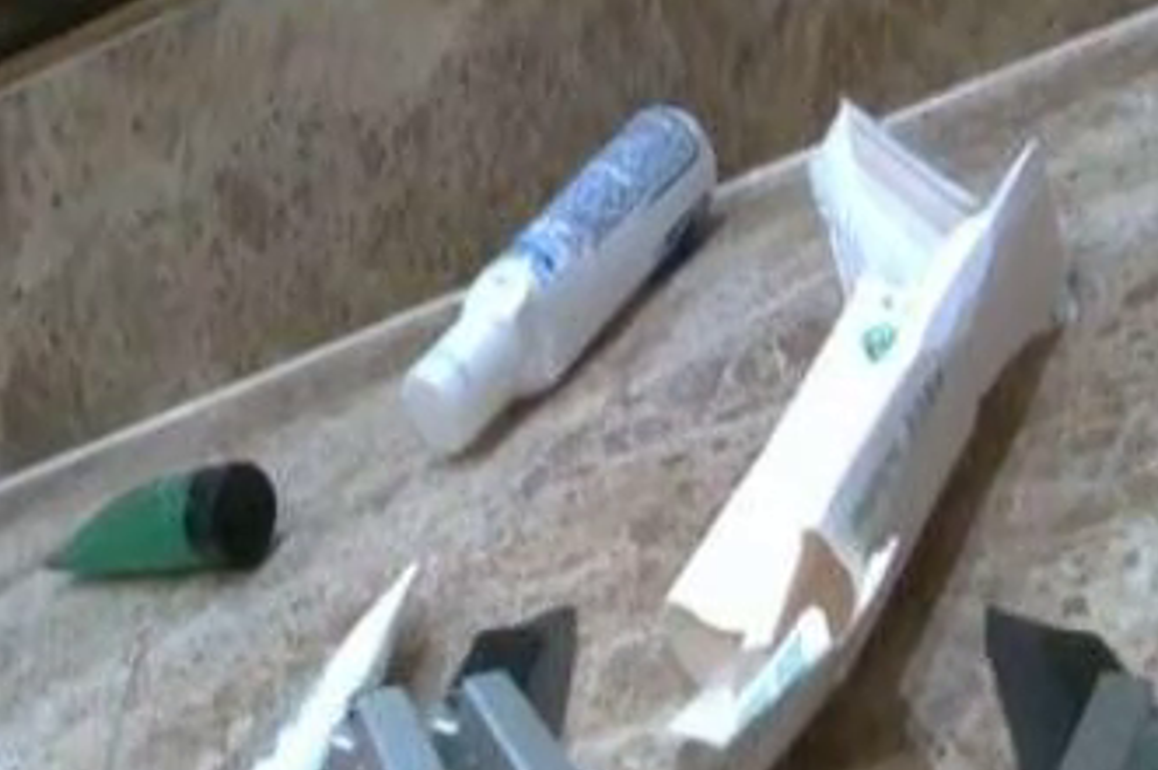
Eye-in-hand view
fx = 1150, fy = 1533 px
dist the small green tube @ (208, 519) to the small white tube @ (533, 309): 0.116 m
the small white tube @ (533, 309) span: 0.137 m
